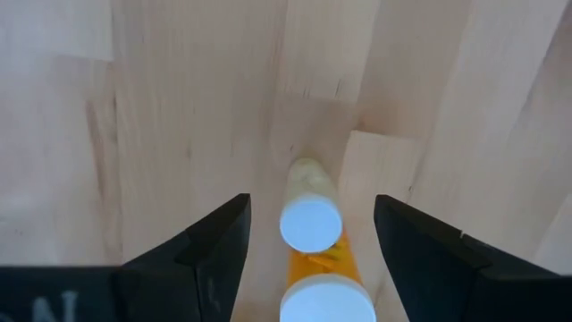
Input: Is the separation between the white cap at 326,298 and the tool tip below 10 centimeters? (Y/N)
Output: Y.
